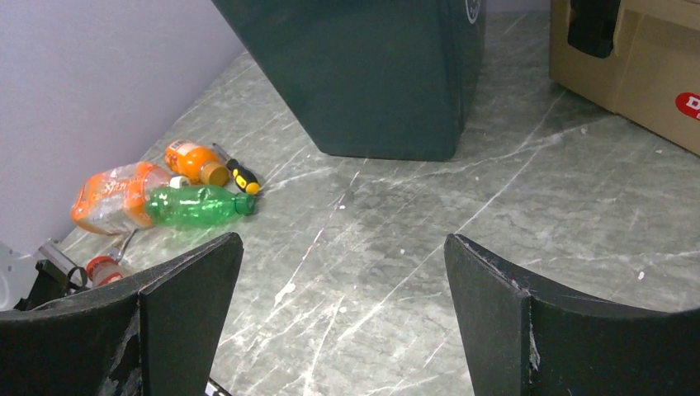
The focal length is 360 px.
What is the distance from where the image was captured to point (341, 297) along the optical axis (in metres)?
0.411

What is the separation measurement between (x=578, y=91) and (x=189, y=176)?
58.0 centimetres

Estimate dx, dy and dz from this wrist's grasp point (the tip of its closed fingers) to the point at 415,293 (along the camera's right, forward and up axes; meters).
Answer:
(0.069, 0.236, -0.085)

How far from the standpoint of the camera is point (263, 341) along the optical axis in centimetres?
41.0

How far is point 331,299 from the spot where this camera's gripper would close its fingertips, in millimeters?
283

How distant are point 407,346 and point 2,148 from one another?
28.09 inches

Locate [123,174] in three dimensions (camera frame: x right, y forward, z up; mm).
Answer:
(-396, 604, 37)

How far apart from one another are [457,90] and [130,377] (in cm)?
39.1

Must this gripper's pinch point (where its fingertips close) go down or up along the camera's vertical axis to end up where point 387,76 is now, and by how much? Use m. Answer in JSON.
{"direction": "up", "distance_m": 0.144}

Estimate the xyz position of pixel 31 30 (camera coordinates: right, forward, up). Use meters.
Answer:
(-0.532, 0.582, 0.273)

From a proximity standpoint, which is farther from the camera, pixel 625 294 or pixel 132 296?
pixel 625 294

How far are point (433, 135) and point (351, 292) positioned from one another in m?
0.210

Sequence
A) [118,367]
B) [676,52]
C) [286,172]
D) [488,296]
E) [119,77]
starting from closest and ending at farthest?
1. [118,367]
2. [488,296]
3. [676,52]
4. [286,172]
5. [119,77]

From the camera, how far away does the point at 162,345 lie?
3.54 inches

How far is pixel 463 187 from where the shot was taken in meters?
0.442

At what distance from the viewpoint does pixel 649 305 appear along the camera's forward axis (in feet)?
1.016

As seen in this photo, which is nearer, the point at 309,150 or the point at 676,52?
the point at 676,52

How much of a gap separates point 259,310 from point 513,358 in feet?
1.302

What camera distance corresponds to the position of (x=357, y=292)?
16.05 inches

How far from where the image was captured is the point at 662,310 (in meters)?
0.304

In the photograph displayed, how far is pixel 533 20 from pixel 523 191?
1.145ft

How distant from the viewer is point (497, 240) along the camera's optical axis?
0.389 metres

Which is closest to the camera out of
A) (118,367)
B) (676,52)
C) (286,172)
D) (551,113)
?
(118,367)

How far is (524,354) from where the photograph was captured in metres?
0.080

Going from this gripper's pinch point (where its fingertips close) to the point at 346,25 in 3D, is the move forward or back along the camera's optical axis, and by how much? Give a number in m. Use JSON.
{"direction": "forward", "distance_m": 0.185}

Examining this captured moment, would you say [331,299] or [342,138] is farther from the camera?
[342,138]

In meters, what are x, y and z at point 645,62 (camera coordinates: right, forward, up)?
(0.281, 0.345, 0.131)
